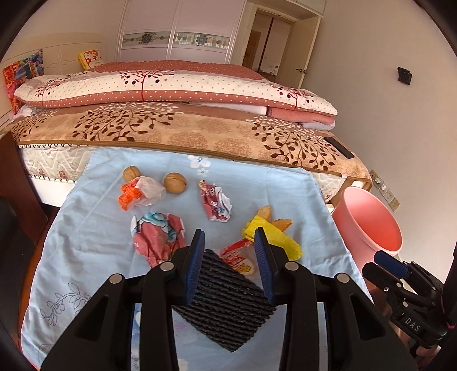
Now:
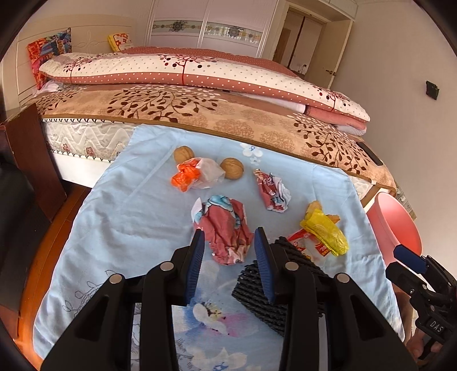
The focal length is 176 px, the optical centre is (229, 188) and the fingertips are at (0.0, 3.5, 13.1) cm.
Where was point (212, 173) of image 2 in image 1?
[151, 191]
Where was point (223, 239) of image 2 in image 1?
[155, 253]
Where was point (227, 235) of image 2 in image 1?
[158, 249]
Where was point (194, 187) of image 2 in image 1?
[138, 205]
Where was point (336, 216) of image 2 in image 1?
[287, 220]
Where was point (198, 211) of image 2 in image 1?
[133, 228]
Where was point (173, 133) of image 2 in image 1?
[125, 153]
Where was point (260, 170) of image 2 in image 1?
[205, 181]
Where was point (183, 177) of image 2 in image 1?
[126, 197]
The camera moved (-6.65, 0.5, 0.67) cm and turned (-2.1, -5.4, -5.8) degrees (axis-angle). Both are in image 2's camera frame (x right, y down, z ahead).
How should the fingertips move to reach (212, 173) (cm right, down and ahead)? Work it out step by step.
In image 1: (151, 191)
Lens distortion: too large to triangulate
Depth by eye ≈ 24.3 cm
Right of the camera = (x − centre x) × depth ÷ focal length = (212 − 229) × 24.3 ÷ 176 = -2.3 cm
Down from the camera = (y − centre y) × depth ÷ focal length = (173 − 188) × 24.3 ÷ 176 = -2.1 cm
From the fingertips = (right, down, depth) − fingertips = (-2.3, -2.1, 24.3) − (0.0, 3.5, 13.1) = (-2.3, -5.6, 11.2) cm
Is that point where the fingertips would close? no
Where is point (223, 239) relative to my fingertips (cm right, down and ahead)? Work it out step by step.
In image 1: (155, 253)
Lens distortion: too large to triangulate
Depth by eye ≈ 17.9 cm
Right of the camera = (x − centre x) × depth ÷ focal length = (223 − 229) × 17.9 ÷ 176 = -0.6 cm
Down from the camera = (y − centre y) × depth ÷ focal length = (239 − 188) × 17.9 ÷ 176 = 5.2 cm
From the fingertips = (right, down, depth) − fingertips = (-0.6, 5.2, 17.9) − (0.0, 3.5, 13.1) = (-0.6, 1.7, 4.8) cm
Is that point where the fingertips would close? no
